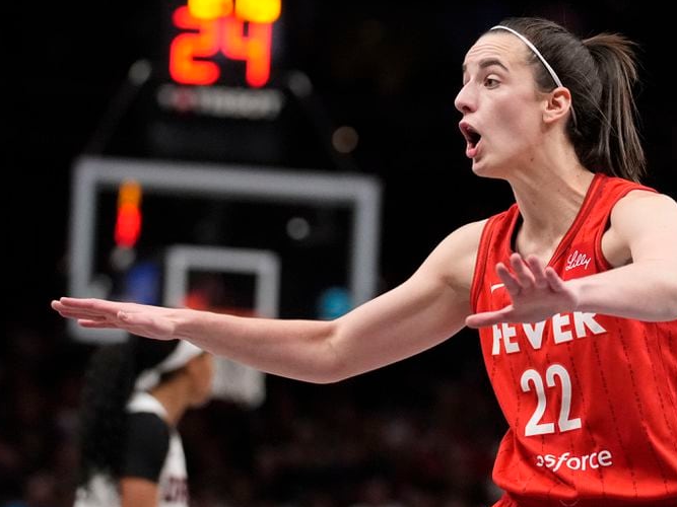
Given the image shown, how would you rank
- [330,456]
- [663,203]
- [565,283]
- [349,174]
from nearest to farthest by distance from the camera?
[565,283], [663,203], [349,174], [330,456]

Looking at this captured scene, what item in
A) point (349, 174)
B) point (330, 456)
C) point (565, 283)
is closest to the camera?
point (565, 283)

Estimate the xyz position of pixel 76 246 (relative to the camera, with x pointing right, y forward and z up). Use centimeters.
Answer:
(-164, 1614, 4)

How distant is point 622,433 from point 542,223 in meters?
0.71

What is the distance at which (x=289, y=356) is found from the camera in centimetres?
601

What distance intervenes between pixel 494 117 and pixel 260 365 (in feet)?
2.72

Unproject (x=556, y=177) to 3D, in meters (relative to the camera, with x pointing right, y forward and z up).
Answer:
(0.49, 5.74, 0.17)

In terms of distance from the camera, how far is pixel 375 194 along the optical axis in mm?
16358

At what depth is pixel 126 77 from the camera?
22565 mm

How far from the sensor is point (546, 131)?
19.0 feet

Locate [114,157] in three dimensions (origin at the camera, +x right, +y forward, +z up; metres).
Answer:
(-1.44, 16.50, 0.62)

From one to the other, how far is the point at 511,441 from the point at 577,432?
1.16ft

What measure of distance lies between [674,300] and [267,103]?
11820mm

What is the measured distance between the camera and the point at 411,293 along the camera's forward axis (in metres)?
6.11

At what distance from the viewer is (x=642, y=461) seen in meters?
5.22

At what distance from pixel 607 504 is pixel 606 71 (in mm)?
1250

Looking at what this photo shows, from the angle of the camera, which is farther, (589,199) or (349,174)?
(349,174)

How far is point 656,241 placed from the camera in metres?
4.91

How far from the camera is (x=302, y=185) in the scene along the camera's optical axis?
1630 centimetres

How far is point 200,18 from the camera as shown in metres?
16.3

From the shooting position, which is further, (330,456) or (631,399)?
(330,456)

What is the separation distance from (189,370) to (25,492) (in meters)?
9.85

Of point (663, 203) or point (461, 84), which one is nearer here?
point (663, 203)
